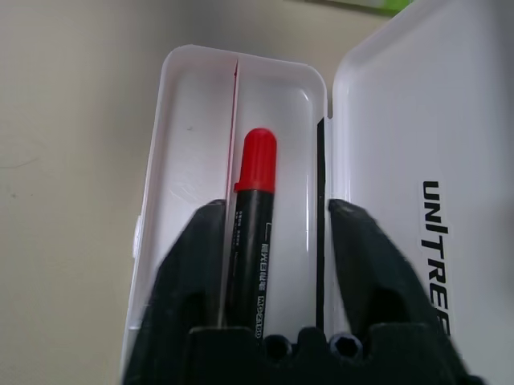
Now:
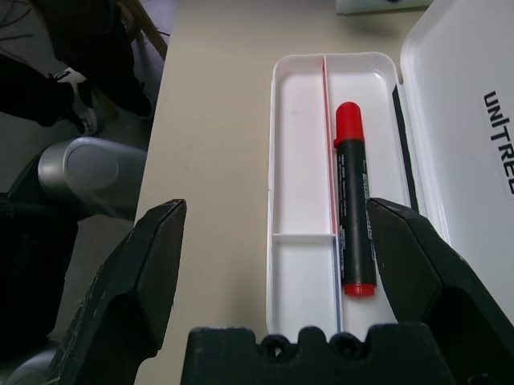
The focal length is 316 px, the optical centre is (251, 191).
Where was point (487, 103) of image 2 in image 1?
[426, 194]
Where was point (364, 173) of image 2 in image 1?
[265, 243]
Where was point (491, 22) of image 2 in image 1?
[450, 82]
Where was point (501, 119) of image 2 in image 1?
[438, 224]
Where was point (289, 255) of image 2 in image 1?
hidden
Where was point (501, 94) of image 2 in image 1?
[445, 191]
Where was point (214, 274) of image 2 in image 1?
[44, 368]
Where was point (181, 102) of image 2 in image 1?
[23, 84]
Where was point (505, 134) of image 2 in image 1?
[439, 246]
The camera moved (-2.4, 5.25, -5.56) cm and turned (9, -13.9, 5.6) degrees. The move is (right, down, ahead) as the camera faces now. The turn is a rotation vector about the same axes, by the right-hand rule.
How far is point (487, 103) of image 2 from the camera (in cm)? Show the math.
Same point in image 1: (426, 194)
Lens distortion: too large to triangulate
Estimated depth ~ 15.0 cm
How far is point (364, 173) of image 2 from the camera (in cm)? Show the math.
Same point in image 1: (265, 243)
Lens distortion: small
Without the rotation = (265, 243) rotated by (-9, 13.9, -5.6) degrees = (355, 294)
Disparity in y = 294 - 173 = 121 px
Pixels from centre = 294 - 191 = 103 px
Depth = (focal length * move down - pixels from centre * move ahead) / disparity = (316 * 5.25 - 103 * (-5.56)) / 121 = (1659 - (-572.68)) / 121 = 2231.68 / 121 = 18.4 cm
